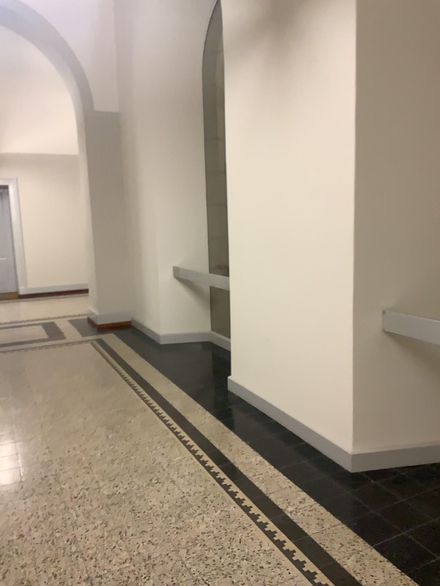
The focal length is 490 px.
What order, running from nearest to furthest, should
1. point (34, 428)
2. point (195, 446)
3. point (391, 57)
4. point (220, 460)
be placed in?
1. point (391, 57)
2. point (220, 460)
3. point (195, 446)
4. point (34, 428)

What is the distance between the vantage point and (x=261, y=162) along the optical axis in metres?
3.54

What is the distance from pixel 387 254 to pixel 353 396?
0.85 m

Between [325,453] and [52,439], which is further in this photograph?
[52,439]

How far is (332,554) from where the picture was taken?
2197mm

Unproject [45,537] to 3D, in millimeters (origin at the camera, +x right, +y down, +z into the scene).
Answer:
(-837, 1216, 2369)

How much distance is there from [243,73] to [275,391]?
241 cm

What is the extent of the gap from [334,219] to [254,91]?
51.2 inches

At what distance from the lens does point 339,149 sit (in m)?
2.77

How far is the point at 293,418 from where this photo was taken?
135 inches

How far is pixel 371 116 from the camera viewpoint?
269 centimetres

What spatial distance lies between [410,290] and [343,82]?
48.3 inches

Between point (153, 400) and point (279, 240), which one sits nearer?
point (279, 240)

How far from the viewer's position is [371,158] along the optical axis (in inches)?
107

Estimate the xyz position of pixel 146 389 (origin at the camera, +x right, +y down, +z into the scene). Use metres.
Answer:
(-0.64, 0.91, 4.34)

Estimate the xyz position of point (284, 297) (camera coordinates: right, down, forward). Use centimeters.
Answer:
(46, 8, 344)

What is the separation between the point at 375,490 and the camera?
2676 millimetres

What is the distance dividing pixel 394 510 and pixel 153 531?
1215mm

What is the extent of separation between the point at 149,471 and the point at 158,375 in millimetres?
1755

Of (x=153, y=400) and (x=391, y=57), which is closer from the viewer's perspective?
(x=391, y=57)

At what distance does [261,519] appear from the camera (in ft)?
8.05

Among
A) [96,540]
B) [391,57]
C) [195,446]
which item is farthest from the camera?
[195,446]

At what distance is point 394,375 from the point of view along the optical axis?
2.91m
